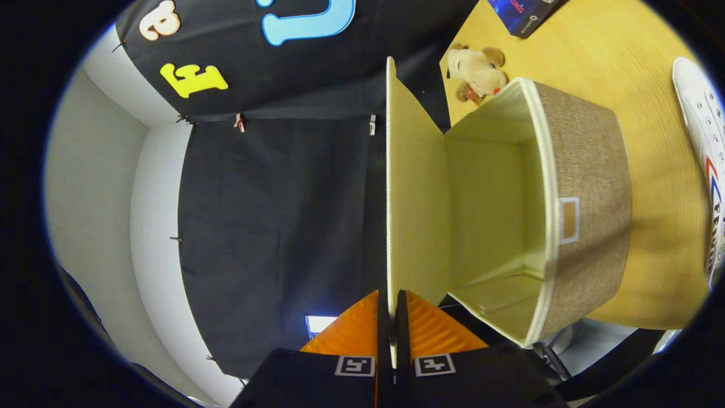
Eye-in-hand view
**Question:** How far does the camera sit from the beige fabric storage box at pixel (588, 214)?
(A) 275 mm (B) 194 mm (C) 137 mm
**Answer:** C

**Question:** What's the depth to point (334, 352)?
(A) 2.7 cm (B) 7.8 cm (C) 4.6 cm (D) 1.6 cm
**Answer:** B

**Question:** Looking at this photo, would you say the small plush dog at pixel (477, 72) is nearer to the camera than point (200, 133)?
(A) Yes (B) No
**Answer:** A

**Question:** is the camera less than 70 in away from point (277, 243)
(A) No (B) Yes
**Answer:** B

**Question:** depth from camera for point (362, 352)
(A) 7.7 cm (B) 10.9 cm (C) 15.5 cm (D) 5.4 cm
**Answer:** A

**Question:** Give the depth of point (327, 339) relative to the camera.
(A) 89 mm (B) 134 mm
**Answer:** A

